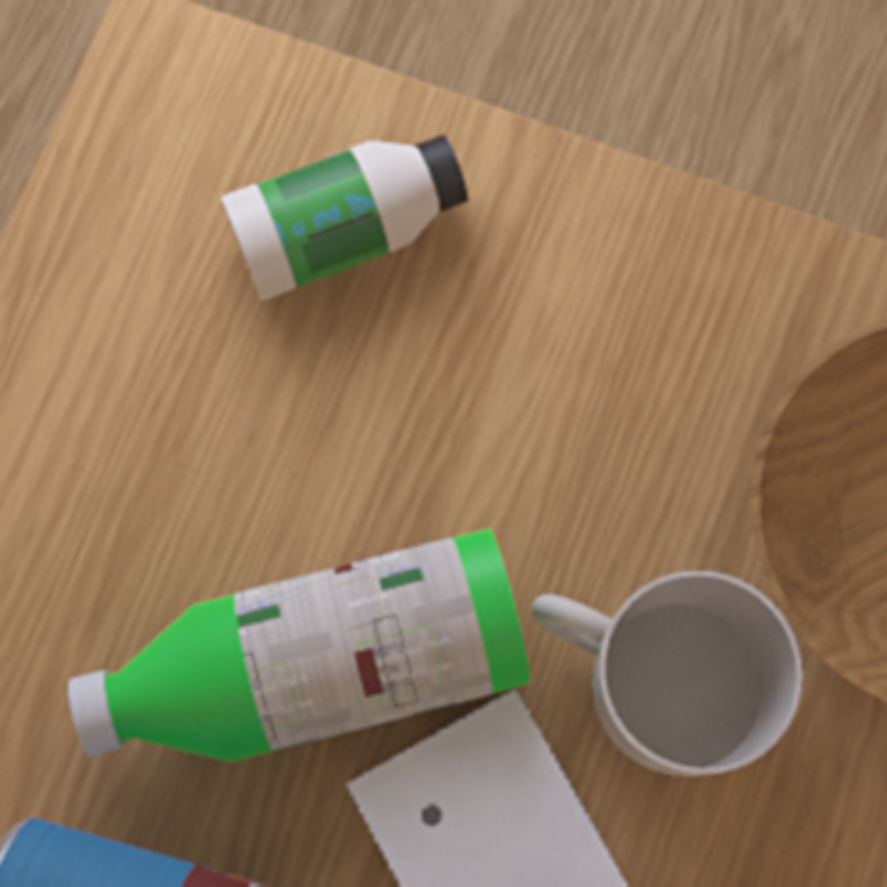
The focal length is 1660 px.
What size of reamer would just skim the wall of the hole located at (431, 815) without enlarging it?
8 millimetres

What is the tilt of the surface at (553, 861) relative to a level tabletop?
0 deg

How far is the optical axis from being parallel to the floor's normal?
14 deg

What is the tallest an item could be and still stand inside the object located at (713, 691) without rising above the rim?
58 millimetres

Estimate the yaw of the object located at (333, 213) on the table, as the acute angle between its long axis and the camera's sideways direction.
22 deg

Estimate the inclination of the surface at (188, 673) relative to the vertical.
63 deg

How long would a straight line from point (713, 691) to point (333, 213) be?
244 millimetres

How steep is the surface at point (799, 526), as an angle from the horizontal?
39 deg

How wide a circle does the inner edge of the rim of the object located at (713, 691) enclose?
70 millimetres

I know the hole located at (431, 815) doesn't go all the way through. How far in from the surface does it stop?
10 millimetres

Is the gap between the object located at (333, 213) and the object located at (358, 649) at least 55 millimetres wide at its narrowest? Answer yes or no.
yes

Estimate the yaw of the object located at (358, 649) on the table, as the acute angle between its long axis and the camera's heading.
76 deg

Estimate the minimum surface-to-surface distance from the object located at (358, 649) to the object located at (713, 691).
8 millimetres

